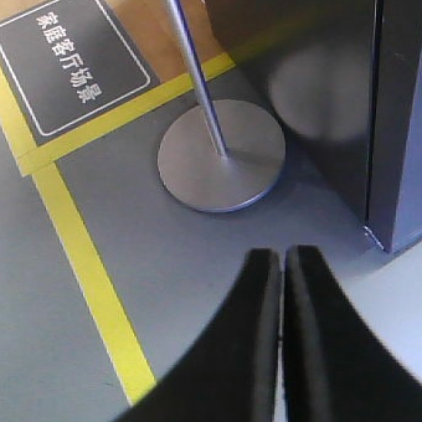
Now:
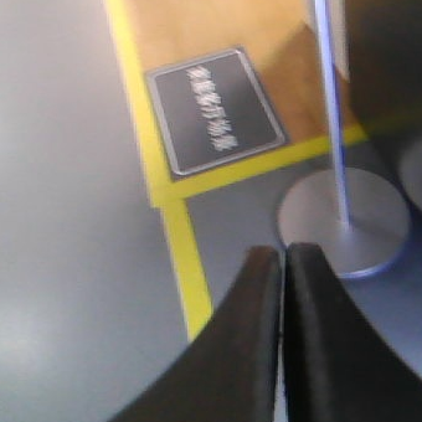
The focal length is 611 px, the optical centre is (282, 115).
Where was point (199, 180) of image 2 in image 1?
[67, 138]
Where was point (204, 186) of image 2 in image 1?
[75, 143]
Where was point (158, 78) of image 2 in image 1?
[0, 31]
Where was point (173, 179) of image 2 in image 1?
[39, 141]
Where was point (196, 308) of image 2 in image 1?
[88, 270]
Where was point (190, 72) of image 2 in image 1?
[37, 19]
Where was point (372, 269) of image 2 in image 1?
[257, 197]
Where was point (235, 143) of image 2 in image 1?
[99, 91]
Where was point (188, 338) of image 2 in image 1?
[87, 305]
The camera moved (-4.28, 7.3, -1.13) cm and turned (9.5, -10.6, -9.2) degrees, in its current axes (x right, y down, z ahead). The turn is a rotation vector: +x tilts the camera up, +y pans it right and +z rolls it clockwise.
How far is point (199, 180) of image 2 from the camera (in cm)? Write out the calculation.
Same point in image 1: (67, 138)
Lens distortion: small
With the camera's turn undone = (67, 138) rotated by (-9.5, 10.6, 9.2) degrees = (176, 212)
Disparity in y = 212 - 180 = 32 px
Pixels from centre = 212 - 115 = 97 px
Depth = (focal length · move down - pixels from centre · move ahead) / disparity = (611 · 7.3 - 97 · (-1.13)) / 32 = (4460.3 - (-109.61)) / 32 = 4569.91 / 32 = 142.8 cm
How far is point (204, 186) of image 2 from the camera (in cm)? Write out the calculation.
Same point in image 1: (75, 143)
Lens distortion: small
With the camera's turn undone = (75, 143) rotated by (-9.5, 10.6, 9.2) degrees = (182, 219)
Disparity in y = 219 - 186 = 33 px
Pixels from centre = 219 - 115 = 104 px
Depth = (focal length · move down - pixels from centre · move ahead) / disparity = (611 · 7.3 - 104 · (-1.13)) / 33 = (4460.3 - (-117.52)) / 33 = 4577.82 / 33 = 138.7 cm
